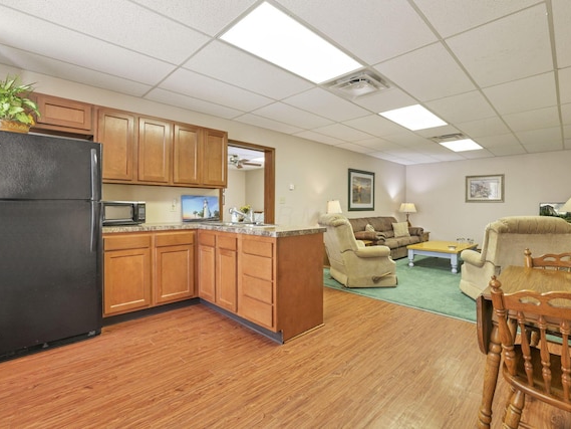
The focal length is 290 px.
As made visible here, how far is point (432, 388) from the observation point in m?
1.92

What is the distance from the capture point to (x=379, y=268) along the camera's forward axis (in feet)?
13.9

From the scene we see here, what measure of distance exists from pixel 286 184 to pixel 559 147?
568cm

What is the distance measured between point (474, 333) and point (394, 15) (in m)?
2.78

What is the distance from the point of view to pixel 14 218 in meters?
2.29

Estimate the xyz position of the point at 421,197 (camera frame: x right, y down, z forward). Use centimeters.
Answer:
(395, -49, 837)

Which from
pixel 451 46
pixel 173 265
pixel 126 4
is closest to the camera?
pixel 126 4

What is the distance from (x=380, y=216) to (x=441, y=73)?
5.17 m

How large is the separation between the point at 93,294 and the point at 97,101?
80.5 inches

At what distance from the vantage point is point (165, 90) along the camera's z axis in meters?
3.26

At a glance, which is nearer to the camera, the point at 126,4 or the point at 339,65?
the point at 126,4

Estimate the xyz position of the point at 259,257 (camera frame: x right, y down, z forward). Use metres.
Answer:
(-0.24, 0.39, 2.65)

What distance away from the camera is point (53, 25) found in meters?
2.10

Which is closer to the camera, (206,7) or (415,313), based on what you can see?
(206,7)

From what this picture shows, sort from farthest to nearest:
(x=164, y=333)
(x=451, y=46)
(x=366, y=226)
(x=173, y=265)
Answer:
(x=366, y=226) → (x=173, y=265) → (x=164, y=333) → (x=451, y=46)

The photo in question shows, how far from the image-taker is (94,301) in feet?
8.72

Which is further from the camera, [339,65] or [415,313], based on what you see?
[415,313]

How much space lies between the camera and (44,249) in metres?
2.42

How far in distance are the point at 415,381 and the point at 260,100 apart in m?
3.20

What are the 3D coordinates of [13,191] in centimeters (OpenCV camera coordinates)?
(-213, -18, 228)

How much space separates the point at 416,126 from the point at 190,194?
362cm

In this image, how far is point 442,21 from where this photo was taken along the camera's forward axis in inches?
79.0

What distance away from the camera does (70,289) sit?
2534mm
